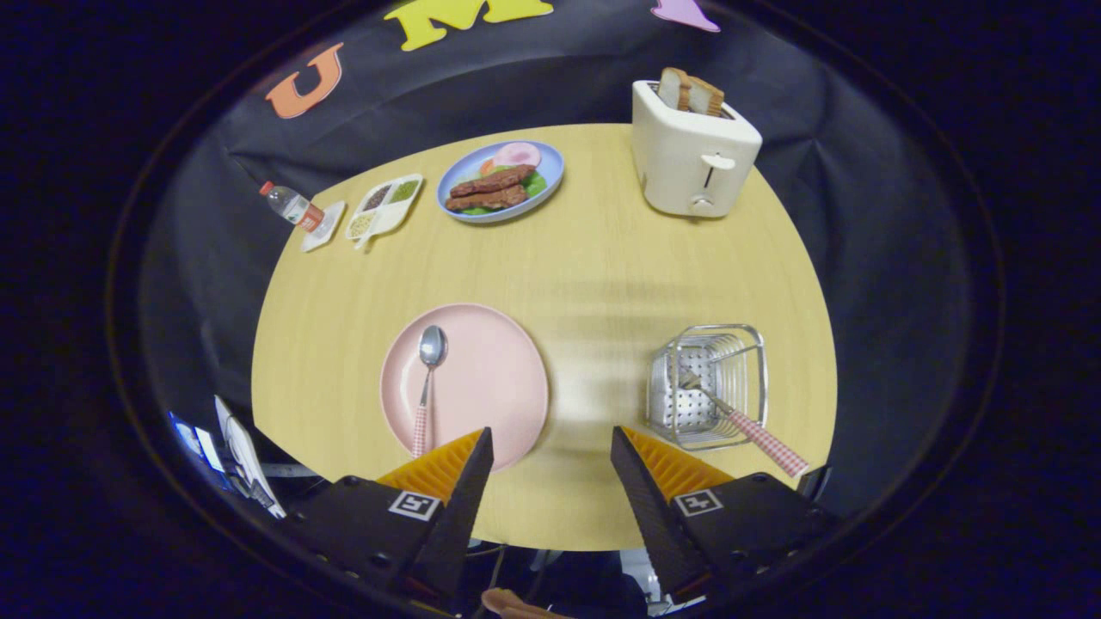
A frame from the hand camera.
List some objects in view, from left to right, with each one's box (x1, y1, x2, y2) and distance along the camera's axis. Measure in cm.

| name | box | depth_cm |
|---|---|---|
| white divided sauce dish | [346, 174, 423, 249] | 39.2 |
| pink plate | [380, 303, 549, 471] | 29.0 |
| silver spoon | [413, 325, 447, 457] | 29.8 |
| blue plate | [437, 140, 564, 224] | 38.2 |
| grilled meat | [446, 185, 528, 211] | 33.9 |
| grilled meat | [450, 164, 535, 198] | 34.8 |
| white toaster | [631, 81, 762, 218] | 23.2 |
| metal wire basket | [646, 324, 767, 450] | 25.7 |

